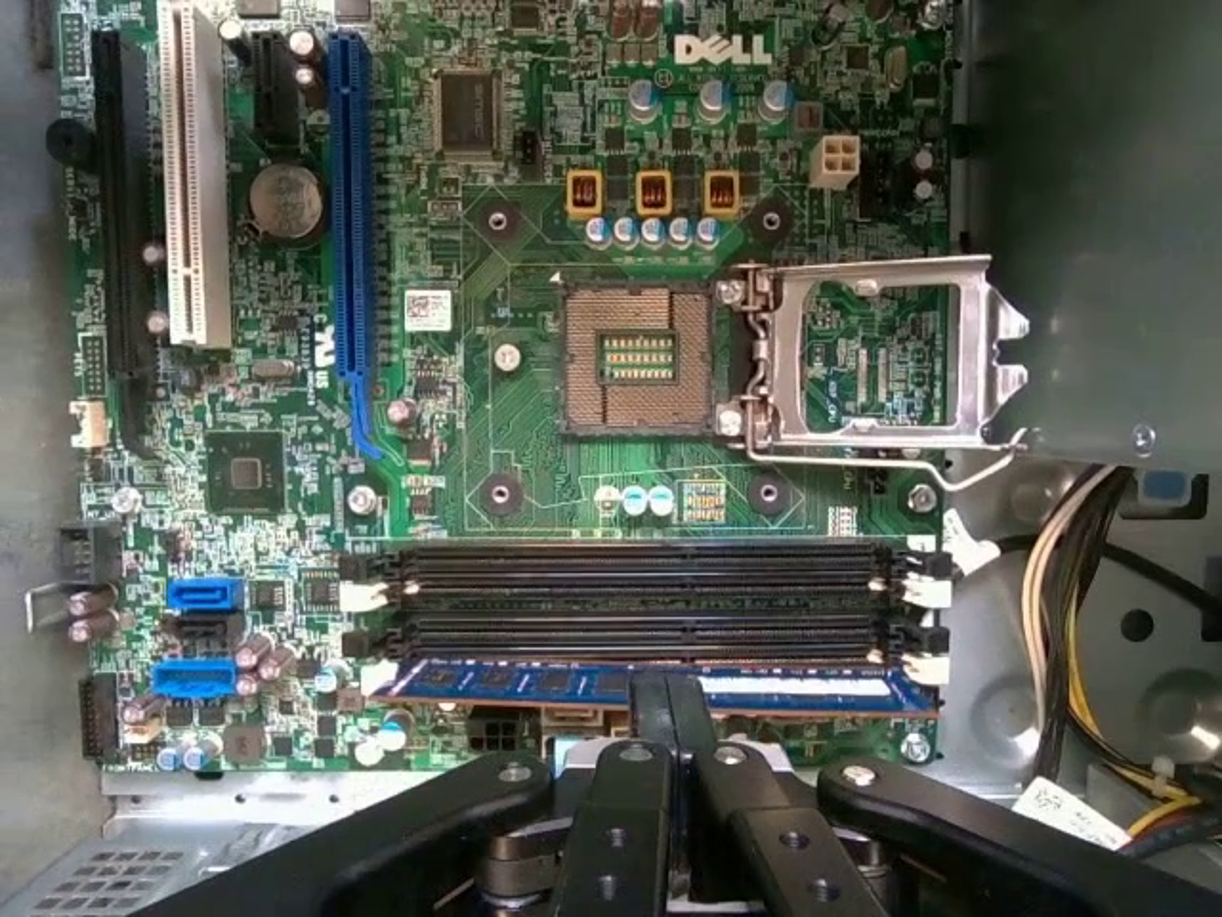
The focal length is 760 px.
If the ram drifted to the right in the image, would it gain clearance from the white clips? No
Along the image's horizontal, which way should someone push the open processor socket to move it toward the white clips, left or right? Right
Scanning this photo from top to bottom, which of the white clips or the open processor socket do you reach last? The white clips
